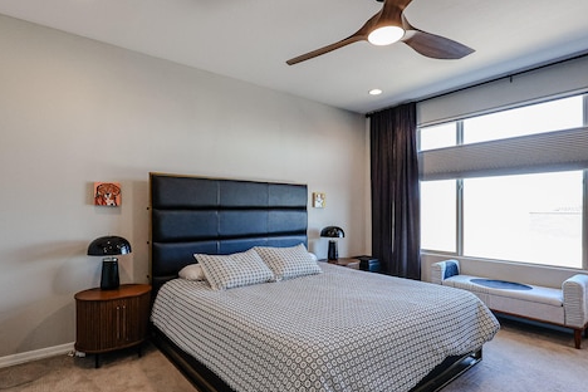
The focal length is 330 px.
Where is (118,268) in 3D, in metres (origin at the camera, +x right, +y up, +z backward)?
(-1.68, -0.70, -3.06)

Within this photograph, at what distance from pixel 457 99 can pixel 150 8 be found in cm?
378

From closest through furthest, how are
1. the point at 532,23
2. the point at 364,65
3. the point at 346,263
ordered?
the point at 532,23, the point at 364,65, the point at 346,263

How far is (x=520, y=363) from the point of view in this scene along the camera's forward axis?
2.80m

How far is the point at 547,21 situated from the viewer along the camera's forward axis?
2848mm

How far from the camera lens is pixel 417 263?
4.68m

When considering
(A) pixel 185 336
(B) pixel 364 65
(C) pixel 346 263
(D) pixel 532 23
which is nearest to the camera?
(A) pixel 185 336

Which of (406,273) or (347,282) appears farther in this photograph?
(406,273)

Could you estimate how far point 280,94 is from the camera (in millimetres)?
4465

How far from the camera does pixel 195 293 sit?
8.68ft

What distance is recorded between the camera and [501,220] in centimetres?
417

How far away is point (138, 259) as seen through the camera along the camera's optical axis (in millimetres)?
3240

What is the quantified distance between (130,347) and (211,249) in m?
1.15

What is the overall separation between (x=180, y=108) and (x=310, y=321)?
272cm

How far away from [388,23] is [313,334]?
6.34ft

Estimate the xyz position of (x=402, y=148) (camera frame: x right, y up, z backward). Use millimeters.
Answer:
(1597, 687, -4882)

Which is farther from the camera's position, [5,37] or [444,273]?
[444,273]

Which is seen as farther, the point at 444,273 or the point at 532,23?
the point at 444,273

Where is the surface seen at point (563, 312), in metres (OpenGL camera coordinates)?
(2.59, -1.13, -3.16)

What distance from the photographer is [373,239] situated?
17.3 ft

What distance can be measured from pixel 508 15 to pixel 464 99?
1680mm

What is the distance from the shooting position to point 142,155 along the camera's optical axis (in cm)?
332

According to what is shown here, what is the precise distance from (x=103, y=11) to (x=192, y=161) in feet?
5.05
